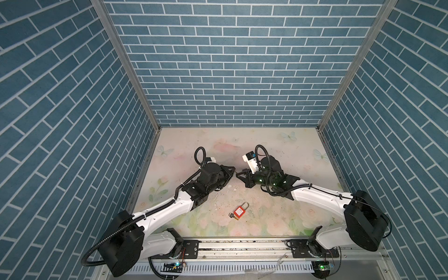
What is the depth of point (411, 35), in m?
0.643
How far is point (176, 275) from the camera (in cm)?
70.1
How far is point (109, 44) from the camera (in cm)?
79.7
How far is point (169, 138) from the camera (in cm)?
116.5
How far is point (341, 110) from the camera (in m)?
1.056
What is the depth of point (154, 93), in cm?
105.6
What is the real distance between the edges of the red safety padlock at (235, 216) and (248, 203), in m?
0.094
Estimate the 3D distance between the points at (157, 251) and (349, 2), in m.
1.217
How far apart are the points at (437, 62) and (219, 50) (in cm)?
81.9
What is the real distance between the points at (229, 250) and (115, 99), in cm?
88.7
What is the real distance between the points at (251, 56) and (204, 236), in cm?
90.8
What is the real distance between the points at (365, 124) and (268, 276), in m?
0.835
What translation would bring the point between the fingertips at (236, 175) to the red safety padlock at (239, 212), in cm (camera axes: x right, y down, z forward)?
1.2, 18.9, 2.9
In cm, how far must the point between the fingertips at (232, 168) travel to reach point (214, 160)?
9.8
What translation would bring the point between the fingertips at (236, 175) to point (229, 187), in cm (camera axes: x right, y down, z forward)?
-3.8, 9.2, 13.2
